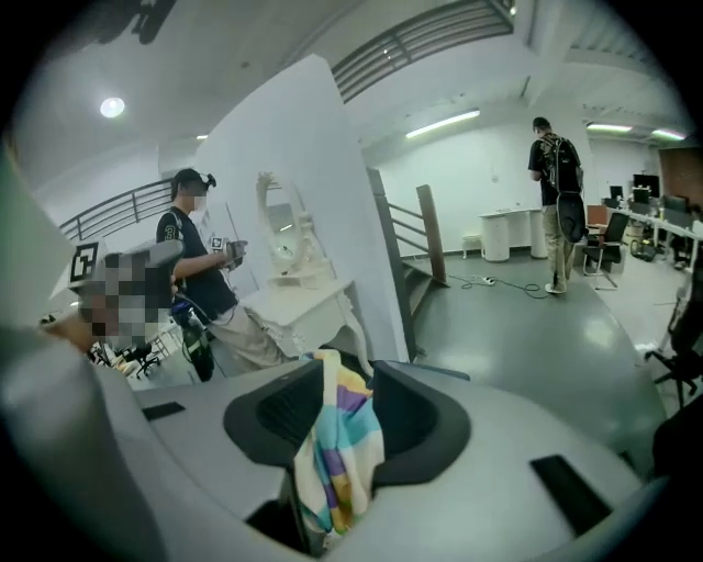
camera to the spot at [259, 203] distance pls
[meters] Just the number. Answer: 1.18
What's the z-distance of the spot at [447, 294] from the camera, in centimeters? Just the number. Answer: 189
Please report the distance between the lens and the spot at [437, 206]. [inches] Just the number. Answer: 114
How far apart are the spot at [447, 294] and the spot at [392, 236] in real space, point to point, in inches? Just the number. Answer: 57
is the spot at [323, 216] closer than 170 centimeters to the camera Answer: Yes
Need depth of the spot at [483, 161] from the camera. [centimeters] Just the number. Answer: 207
